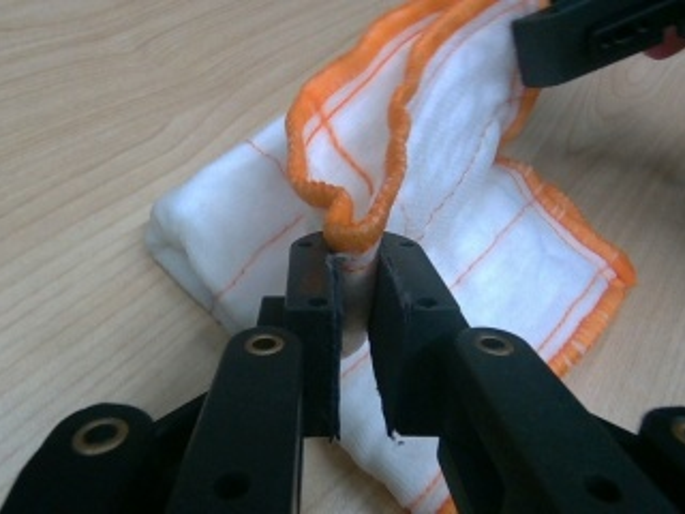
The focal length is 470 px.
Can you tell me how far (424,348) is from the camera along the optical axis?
0.249 feet

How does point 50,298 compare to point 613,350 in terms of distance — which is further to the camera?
point 613,350

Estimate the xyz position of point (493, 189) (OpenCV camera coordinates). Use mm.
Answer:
(60, -27, 191)

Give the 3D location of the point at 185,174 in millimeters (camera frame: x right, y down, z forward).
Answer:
(-60, -32, 174)

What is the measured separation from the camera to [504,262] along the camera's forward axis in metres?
0.176

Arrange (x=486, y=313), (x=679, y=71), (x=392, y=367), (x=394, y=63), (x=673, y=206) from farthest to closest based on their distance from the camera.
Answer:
(x=679, y=71) > (x=673, y=206) > (x=486, y=313) > (x=394, y=63) > (x=392, y=367)

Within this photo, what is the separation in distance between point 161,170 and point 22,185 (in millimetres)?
48

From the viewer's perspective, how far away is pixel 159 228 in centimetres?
14.5

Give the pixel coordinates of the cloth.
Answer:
[452, 215]

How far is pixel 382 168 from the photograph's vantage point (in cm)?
10.0

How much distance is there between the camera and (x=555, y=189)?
20.0 centimetres

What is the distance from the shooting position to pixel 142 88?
0.641 ft

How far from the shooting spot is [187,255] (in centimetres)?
14.2

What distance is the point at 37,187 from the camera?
0.514 ft

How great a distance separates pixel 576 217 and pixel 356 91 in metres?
0.131

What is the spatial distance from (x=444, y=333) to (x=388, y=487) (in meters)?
0.065

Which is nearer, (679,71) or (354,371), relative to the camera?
(354,371)

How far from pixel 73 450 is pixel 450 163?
0.359 feet
